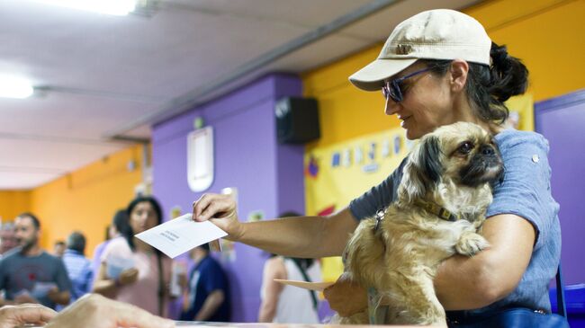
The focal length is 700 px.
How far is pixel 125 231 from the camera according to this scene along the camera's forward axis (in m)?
5.00

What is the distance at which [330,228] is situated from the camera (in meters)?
2.15

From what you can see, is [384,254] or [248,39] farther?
[248,39]

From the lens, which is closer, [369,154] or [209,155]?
[369,154]

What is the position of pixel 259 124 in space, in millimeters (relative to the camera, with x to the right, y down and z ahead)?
(-313, -378, 6691)

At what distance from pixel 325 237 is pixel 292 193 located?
423 centimetres

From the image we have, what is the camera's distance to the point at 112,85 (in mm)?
7004

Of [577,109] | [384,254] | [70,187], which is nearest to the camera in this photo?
[384,254]

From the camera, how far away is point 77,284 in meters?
6.77

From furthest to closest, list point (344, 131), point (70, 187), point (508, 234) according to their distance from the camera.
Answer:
point (70, 187)
point (344, 131)
point (508, 234)

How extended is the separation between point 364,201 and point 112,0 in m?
3.20

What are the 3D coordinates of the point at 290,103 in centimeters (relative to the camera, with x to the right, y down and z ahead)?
(-2, -53, 619)

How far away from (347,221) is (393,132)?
336 cm

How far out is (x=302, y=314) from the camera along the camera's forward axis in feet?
17.0

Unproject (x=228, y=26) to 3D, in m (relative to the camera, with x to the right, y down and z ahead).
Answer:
(-0.48, -1.02, 5.22)

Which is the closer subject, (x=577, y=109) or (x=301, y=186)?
(x=577, y=109)

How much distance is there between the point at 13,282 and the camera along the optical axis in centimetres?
515

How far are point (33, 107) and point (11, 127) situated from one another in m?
1.29

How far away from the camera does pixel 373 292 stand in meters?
1.69

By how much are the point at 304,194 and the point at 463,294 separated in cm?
504

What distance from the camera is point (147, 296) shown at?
4.62m

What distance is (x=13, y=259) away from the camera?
5.25 metres

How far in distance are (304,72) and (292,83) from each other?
0.15 meters
